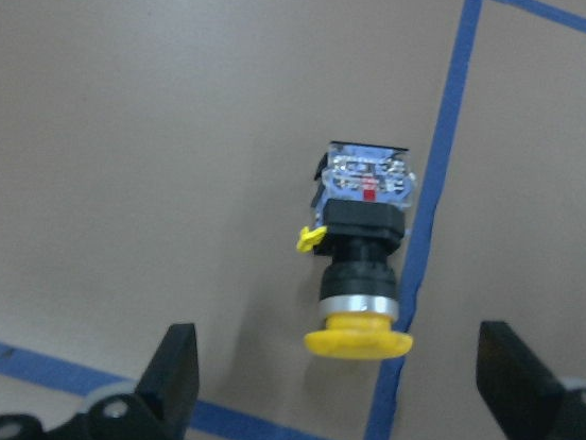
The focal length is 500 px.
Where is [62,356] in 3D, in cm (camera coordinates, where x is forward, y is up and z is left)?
(18.3, -5.0, 8.5)

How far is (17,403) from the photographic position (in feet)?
0.579

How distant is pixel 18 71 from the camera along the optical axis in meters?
0.216

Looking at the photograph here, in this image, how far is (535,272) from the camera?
21.8cm

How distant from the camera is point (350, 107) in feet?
0.760

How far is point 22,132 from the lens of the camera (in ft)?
0.681

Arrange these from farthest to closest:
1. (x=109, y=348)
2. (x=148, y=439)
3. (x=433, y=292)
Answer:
1. (x=433, y=292)
2. (x=109, y=348)
3. (x=148, y=439)

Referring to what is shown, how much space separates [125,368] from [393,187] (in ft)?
0.397

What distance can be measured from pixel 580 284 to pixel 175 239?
177 millimetres

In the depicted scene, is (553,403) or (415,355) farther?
(415,355)

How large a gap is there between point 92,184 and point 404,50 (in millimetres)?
159

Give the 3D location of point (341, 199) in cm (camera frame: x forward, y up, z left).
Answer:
(18.5, 0.8, -1.8)

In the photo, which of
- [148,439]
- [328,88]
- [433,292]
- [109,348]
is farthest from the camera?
[328,88]

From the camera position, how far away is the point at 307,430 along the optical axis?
0.186m

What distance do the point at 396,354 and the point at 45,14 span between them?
211 millimetres

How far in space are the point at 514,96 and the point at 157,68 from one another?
0.173 m

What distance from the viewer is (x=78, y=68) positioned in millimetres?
220

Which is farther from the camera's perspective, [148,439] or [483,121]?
[483,121]

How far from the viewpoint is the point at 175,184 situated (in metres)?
0.209

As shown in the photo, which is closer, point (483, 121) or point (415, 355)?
point (415, 355)

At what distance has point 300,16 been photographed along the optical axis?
24.4 centimetres

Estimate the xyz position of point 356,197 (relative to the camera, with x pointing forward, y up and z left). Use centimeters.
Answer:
(18.7, 0.9, -2.4)

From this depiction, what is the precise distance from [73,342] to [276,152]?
111 mm
